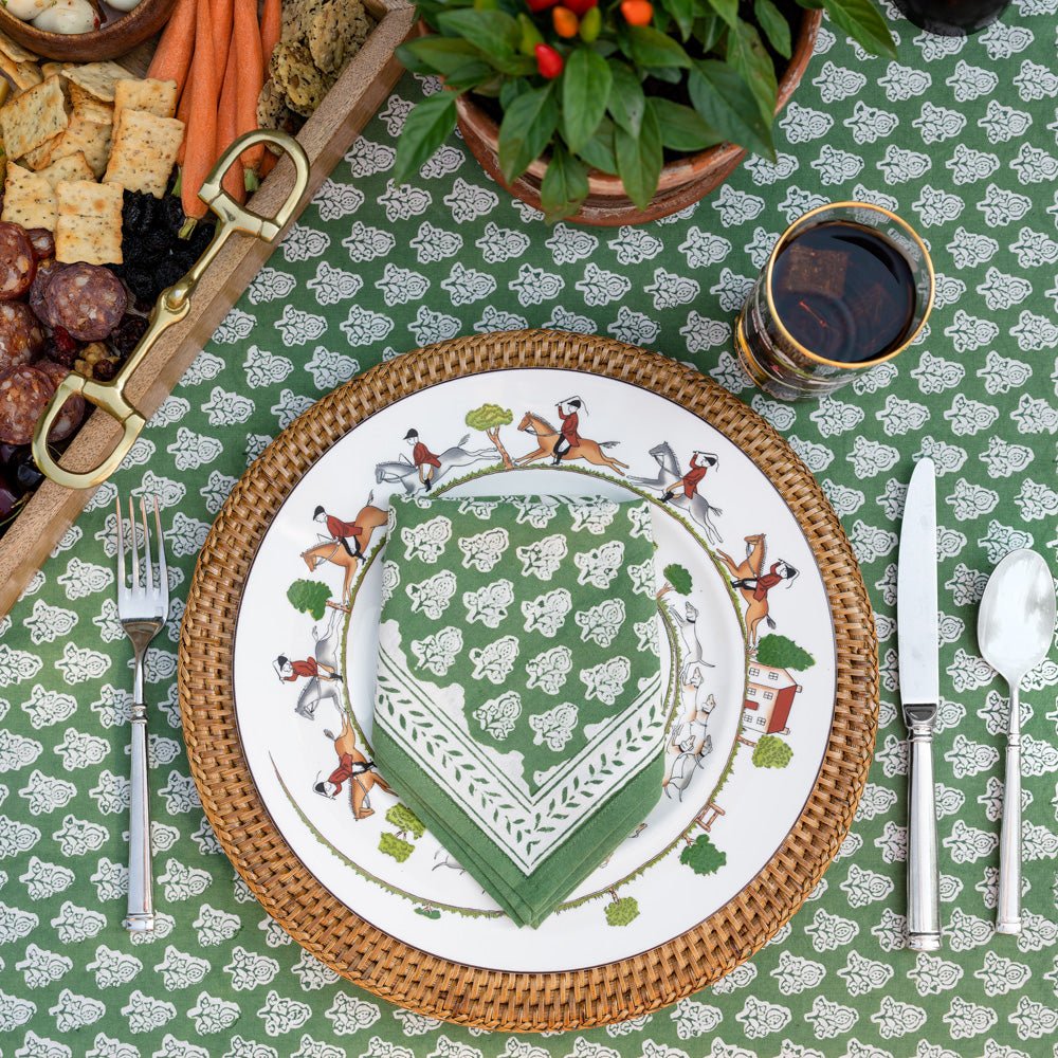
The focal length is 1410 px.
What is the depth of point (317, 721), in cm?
68.4
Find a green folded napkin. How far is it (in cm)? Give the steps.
Position in the image: (522, 685)
Opposite edges: (509, 500), (534, 926)
Size in pixels = √((534 − 509)² + (926 − 500)²) = 427 px
Actual size ≈ 20.3 cm
Distance from the camera = focal length × actual size / size in pixels = 1410 × 20.3 / 427 = 67.0 cm
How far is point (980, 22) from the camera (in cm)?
70.5
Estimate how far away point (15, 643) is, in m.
0.72
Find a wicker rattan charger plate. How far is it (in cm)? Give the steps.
Position in the image: (423, 966)
Opposite edges: (217, 522), (804, 897)
Size in pixels = √((804 − 217)² + (897 − 522)²) = 697 px
Actual size ≈ 33.3 cm
Distance from the camera = focal length × actual size / size in pixels = 1410 × 33.3 / 697 = 67.4 cm
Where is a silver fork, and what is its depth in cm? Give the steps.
Position in the image: (141, 633)
Opposite edges: (141, 496), (141, 931)
Size in pixels = 931 − 496 = 435 px
Actual size ≈ 21.8 cm
Distance from the camera = focal length × actual size / size in pixels = 1410 × 21.8 / 435 = 70.7 cm
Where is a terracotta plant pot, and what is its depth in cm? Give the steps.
Position in the image: (612, 188)
Opposite edges: (497, 182), (792, 93)
Size in pixels = √((792 − 497)² + (182 − 93)²) = 308 px
Actual size ≈ 13.2 cm
Distance from the camera = focal length × actual size / size in pixels = 1410 × 13.2 / 308 = 60.4 cm
